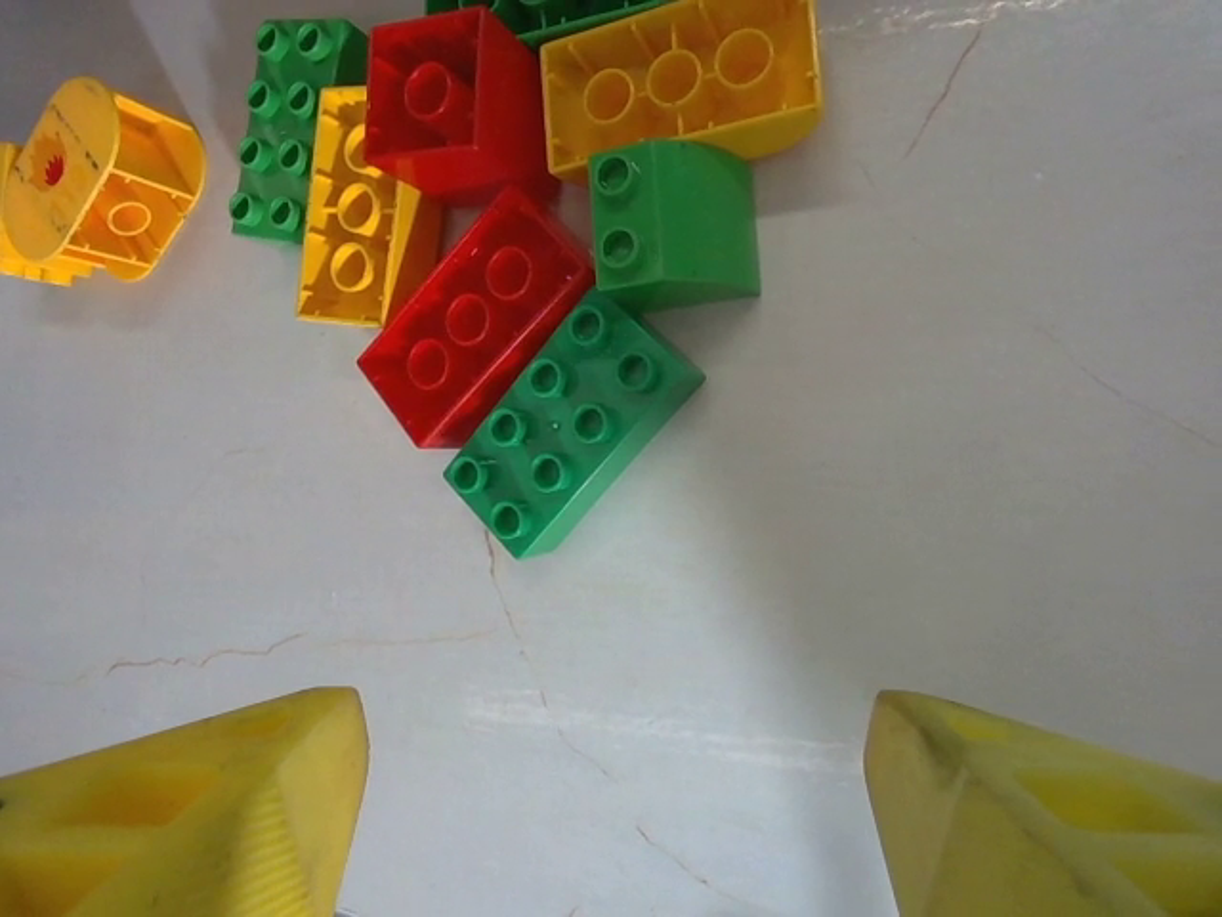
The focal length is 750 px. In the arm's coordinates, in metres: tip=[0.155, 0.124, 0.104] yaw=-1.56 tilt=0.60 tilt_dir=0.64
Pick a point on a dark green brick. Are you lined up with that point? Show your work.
Dark green brick: pixel (308, 56)
Where the gripper would land if lowered straight down: (764, 600)
Gap right in the image ≈ -0.121 m
Gap up in the image ≈ 0.148 m
Image right, in the arm's axes = (cos(yaw), sin(yaw)) = (cos(-1.56), sin(-1.56)) = (0.011, -1.000)
Image up, in the arm's axes = (-sin(yaw), cos(yaw)) = (1.000, 0.011)
Move = gap right * image right + gap up * image up = -0.121 * (0.011, -1.000) + 0.148 * (1.000, 0.011) = (0.147, 0.123) m
Goal = tip + move = (0.155, 0.124) + (0.147, 0.123) = (0.302, 0.247) m
Distance to move = sqrt(0.147^2 + 0.123^2) = 0.192 m
Lined up (within 0.02 m)? 0.192 >= 0.02, so no
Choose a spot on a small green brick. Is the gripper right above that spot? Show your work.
Small green brick: pixel (604, 383)
Where the gripper would land if lowered straight down: (764, 600)
Gap right in the image ≈ -0.033 m
Gap up in the image ≈ 0.052 m
Image right, in the arm's axes = (cos(yaw), sin(yaw)) = (cos(-1.56), sin(-1.56)) = (0.011, -1.000)
Image up, in the arm's axes = (-sin(yaw), cos(yaw)) = (1.000, 0.011)
Move = gap right * image right + gap up * image up = -0.033 * (0.011, -1.000) + 0.052 * (1.000, 0.011) = (0.052, 0.034) m
Goal = tip + move = (0.155, 0.124) + (0.052, 0.034) = (0.207, 0.158) m
Distance to move = sqrt(0.052^2 + 0.034^2) = 0.062 m
Lined up (within 0.02 m)? 0.062 >= 0.02, so no
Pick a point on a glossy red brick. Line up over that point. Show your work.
Glossy red brick: pixel (503, 291)
Where the gripper would land if lowered straight down: (764, 600)
Gap right in the image ≈ -0.059 m
Gap up in the image ≈ 0.077 m
Image right, in the arm's axes = (cos(yaw), sin(yaw)) = (cos(-1.56), sin(-1.56)) = (0.011, -1.000)
Image up, in the arm's axes = (-sin(yaw), cos(yaw)) = (1.000, 0.011)
Move = gap right * image right + gap up * image up = -0.059 * (0.011, -1.000) + 0.077 * (1.000, 0.011) = (0.076, 0.060) m
Goal = tip + move = (0.155, 0.124) + (0.076, 0.060) = (0.231, 0.184) m
Distance to move = sqrt(0.076^2 + 0.060^2) = 0.097 m
Already lined up (within 0.02 m)? 0.097 >= 0.02, so no
